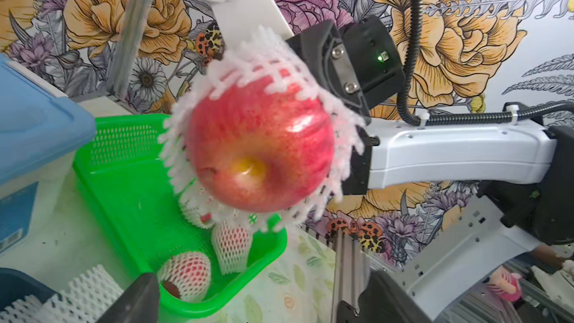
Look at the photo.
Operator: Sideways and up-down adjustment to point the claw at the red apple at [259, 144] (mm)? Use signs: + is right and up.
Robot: [-2, +36]
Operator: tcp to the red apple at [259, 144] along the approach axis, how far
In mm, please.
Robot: 26
